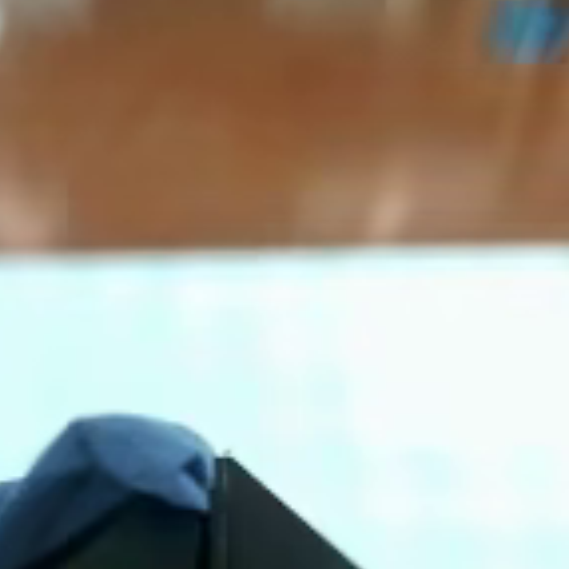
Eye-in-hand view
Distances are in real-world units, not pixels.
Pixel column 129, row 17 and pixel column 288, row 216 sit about 375 millimeters from each other.
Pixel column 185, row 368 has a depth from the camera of 792 millimeters.
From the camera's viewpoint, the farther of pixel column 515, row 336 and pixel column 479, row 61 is pixel column 479, row 61.
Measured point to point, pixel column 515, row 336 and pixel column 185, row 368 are 289 millimeters apart.
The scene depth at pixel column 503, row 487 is 718 millimeters.
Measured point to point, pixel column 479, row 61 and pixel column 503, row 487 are 544 millimeters apart.
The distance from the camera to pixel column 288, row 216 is 915 millimeters.
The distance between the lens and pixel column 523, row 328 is 821 millimeters.
